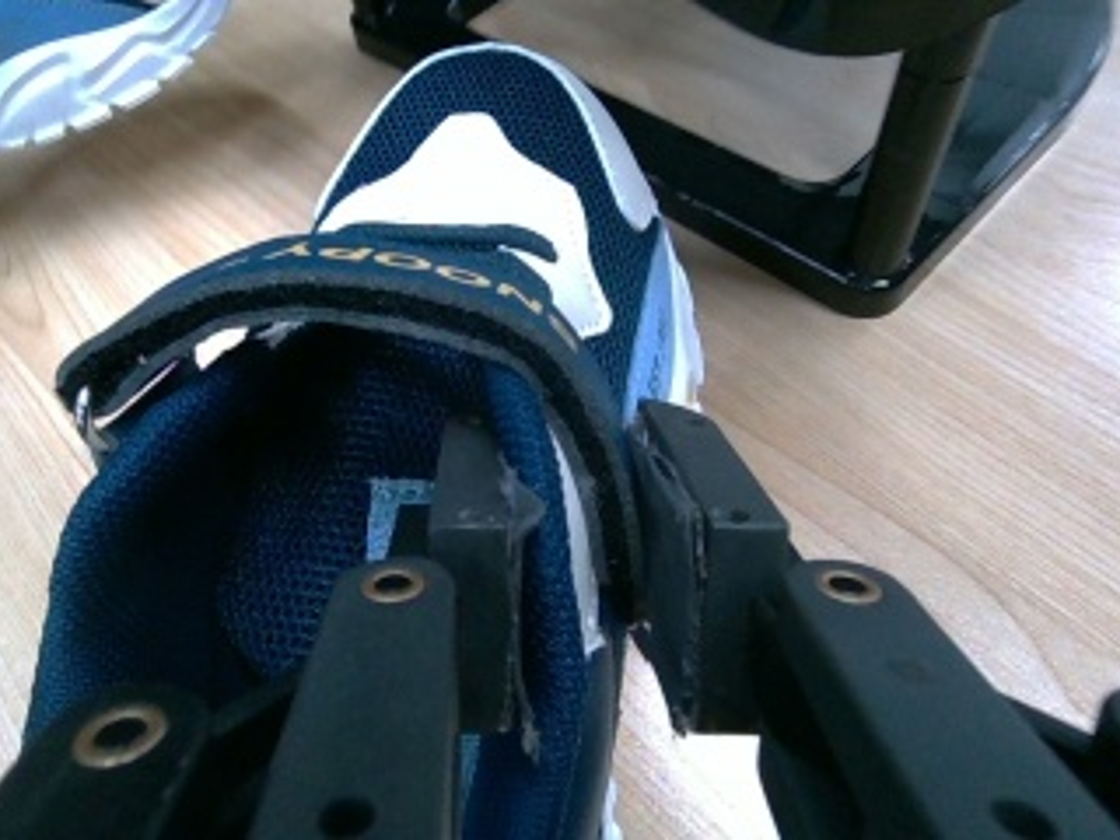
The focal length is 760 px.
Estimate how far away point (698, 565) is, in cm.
7.8
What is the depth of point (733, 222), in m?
0.24
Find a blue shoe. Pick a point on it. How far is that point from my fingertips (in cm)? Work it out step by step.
Where the fingertips would meet: at (568, 477), depth: about 11.2 cm
Blue shoe: at (477, 292), depth: about 9.1 cm
Forward = object depth - fingertip depth = 9.1 - 11.2 = -2.1 cm
Right of the fingertips: about -1.3 cm
Down from the fingertips: about -2.4 cm
Total distance = sqrt(forward^2 + right^2 + down^2) = sqrt((-2.1)^2 + (-1.3)^2 + (-2.4)^2) = 3.4 cm
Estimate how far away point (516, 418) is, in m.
0.10
